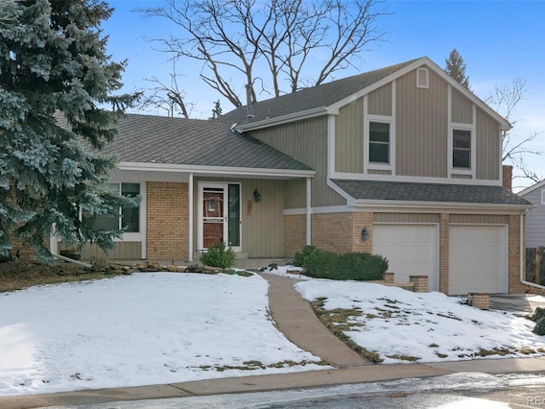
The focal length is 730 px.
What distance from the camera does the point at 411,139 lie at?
22.7m

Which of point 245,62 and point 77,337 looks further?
point 245,62

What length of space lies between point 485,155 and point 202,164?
9.81m

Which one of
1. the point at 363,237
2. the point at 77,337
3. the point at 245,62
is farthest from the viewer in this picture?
the point at 245,62

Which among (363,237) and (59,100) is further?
(363,237)

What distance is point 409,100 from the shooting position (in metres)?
22.7

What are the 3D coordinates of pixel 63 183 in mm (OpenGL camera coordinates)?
(-4435, 439, -15606)

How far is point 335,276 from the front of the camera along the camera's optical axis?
61.5 ft

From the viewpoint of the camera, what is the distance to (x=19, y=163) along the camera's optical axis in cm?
1519

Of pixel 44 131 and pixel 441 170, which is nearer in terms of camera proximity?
pixel 44 131

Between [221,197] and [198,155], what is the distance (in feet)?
5.80

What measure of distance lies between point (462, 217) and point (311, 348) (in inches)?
461

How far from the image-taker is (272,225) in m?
23.3

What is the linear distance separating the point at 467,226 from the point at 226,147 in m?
7.96

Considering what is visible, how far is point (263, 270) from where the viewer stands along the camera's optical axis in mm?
20552

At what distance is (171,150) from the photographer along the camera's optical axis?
2162cm

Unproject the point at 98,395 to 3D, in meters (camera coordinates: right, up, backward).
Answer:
(-2.16, -2.36, -9.10)

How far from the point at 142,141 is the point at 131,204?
5.90 meters

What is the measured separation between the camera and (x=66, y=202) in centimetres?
1622

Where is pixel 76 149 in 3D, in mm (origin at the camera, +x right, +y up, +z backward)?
(-4251, 1196, -15909)

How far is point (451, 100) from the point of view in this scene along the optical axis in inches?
928

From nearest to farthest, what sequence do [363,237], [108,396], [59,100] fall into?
[108,396] < [59,100] < [363,237]

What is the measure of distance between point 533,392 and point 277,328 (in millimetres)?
4887
